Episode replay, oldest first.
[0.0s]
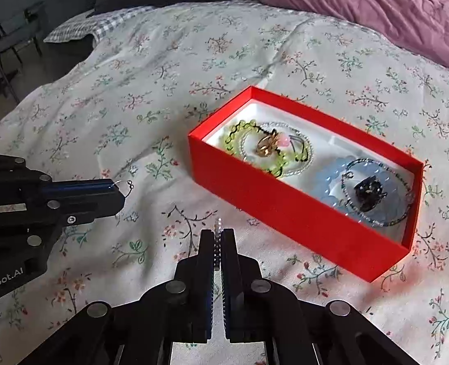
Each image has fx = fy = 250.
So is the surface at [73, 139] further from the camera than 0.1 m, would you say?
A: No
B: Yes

B

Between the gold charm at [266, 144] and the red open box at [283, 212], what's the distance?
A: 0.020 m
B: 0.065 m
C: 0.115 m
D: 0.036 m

B

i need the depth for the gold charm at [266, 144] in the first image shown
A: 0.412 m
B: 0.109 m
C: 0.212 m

C

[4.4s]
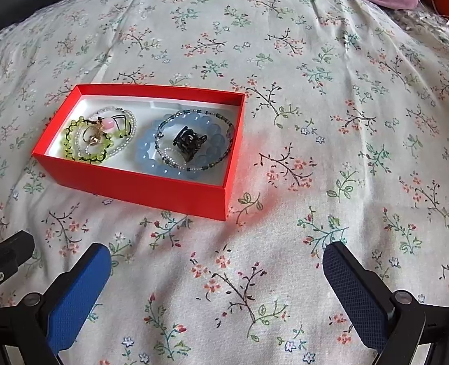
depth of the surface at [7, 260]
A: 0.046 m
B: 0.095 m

B

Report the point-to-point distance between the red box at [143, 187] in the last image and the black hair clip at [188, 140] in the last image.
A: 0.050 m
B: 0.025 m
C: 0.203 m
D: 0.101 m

A

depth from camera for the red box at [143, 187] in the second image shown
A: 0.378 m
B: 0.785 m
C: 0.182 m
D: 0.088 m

C

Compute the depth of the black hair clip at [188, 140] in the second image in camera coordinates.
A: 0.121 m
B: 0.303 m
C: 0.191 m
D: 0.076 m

C

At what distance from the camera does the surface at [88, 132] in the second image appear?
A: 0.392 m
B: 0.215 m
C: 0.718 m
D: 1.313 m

B

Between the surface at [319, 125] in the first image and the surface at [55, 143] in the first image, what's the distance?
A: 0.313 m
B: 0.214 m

A

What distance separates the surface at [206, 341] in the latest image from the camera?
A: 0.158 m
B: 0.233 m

A

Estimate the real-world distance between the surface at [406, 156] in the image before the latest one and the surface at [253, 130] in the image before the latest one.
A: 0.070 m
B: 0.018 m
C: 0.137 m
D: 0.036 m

C

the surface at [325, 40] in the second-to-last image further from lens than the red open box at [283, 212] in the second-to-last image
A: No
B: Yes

B

